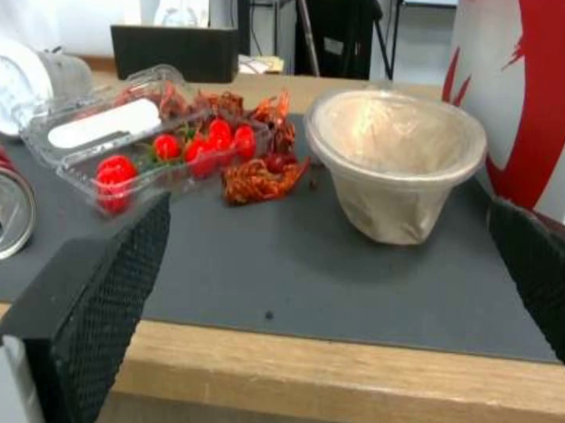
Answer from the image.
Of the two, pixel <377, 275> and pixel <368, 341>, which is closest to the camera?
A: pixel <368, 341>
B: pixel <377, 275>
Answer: A
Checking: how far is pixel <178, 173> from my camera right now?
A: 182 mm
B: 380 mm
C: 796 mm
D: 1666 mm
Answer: B
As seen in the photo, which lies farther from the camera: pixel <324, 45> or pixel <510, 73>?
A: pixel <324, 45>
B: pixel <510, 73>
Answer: A
